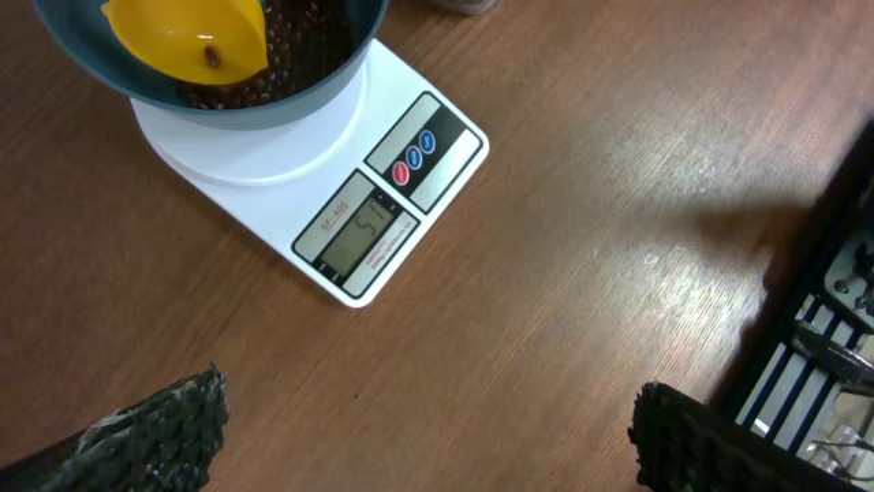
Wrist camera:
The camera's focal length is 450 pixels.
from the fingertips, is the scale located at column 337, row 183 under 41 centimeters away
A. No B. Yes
B
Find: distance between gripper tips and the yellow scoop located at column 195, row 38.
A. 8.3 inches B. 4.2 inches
A
